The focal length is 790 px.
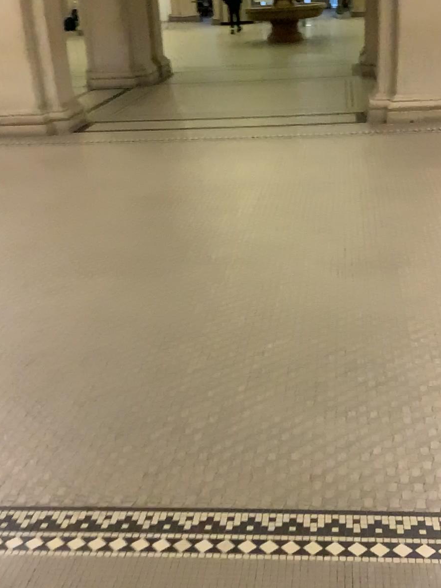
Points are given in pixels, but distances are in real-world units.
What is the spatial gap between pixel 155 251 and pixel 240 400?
6.17ft

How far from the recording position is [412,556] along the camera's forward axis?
2.14 metres

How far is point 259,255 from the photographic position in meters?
4.54

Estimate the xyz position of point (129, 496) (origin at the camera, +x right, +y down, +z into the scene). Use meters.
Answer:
(-0.29, 0.64, 2.51)

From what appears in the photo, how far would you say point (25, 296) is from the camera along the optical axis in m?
4.23

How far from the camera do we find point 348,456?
2.62 meters

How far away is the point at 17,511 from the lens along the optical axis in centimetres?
247

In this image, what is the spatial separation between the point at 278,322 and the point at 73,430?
117 centimetres

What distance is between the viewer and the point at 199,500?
245cm

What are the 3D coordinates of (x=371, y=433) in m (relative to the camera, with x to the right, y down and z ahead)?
(0.53, 0.49, 2.74)

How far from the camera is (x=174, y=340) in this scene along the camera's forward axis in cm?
359

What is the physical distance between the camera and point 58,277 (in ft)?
14.6

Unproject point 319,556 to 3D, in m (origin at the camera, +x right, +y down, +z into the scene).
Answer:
(0.27, 0.73, 2.18)

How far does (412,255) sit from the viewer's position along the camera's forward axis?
4.37 m
